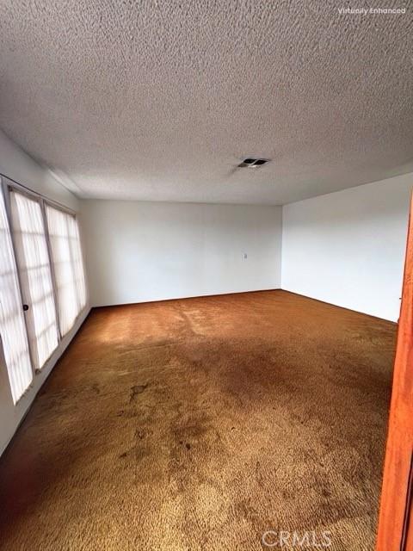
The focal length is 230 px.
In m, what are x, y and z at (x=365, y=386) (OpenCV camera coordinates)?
(1.56, 1.08, 2.21)

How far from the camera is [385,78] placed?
131 cm

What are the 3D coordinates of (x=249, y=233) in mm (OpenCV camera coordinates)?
(1178, -1132, 6117)

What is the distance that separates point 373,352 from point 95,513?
3.20 metres

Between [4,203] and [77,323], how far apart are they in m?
2.47

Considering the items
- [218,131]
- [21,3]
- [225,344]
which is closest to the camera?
[21,3]

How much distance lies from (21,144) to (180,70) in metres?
1.76

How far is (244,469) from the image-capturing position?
4.67 feet

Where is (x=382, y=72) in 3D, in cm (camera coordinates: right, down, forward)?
(98, -113, 126)

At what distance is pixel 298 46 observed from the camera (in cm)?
108

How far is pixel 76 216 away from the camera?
4125mm

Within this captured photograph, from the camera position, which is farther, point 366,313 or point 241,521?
point 366,313

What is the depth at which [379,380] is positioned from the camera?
230 cm

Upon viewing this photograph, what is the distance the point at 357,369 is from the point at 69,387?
307 cm

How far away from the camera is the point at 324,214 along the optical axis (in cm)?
496

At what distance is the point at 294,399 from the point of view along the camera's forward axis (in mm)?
2059

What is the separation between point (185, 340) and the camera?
335 cm

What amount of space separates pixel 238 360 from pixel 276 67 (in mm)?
2649

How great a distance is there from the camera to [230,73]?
1.26 meters

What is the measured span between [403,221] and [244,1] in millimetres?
3963

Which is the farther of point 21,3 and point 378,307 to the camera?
point 378,307

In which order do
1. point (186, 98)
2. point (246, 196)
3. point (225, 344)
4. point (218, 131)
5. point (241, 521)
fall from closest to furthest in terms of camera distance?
point (241, 521)
point (186, 98)
point (218, 131)
point (225, 344)
point (246, 196)

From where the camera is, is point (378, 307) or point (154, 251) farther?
point (154, 251)
